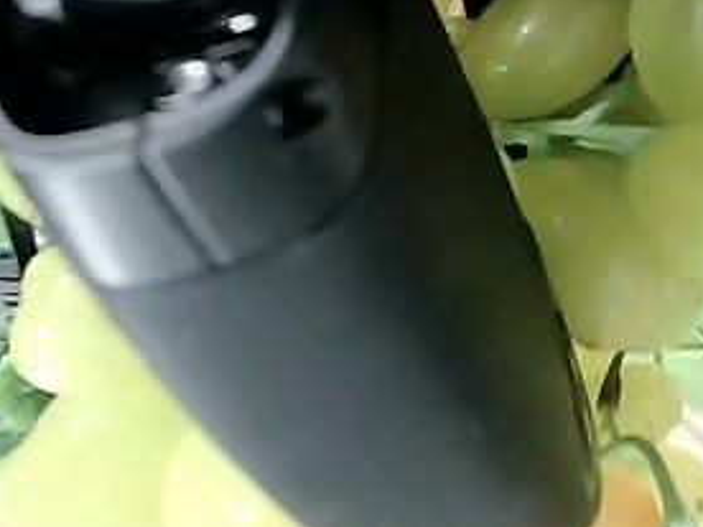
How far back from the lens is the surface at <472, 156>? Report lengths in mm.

Maybe 61 mm.

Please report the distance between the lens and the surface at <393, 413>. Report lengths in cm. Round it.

Around 6 cm.

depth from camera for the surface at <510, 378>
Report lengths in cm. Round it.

Its depth is about 7 cm.

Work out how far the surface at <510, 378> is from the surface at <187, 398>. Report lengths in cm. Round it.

3 cm

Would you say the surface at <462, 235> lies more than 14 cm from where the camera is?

Nope.

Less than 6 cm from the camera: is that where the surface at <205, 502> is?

Nope.

